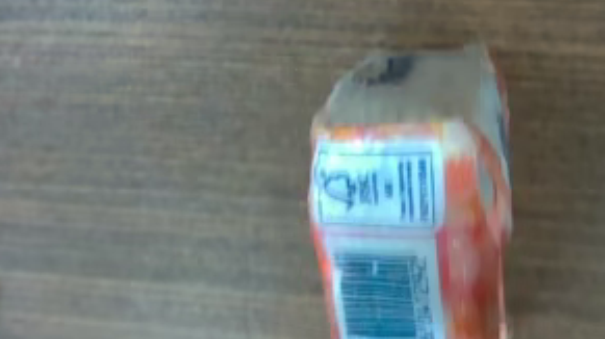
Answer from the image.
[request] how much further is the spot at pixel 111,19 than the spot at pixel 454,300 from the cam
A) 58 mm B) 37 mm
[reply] A
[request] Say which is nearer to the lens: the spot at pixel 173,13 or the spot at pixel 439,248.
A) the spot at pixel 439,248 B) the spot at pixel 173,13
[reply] A
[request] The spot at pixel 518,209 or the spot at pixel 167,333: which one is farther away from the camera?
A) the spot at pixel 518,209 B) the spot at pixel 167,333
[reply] B
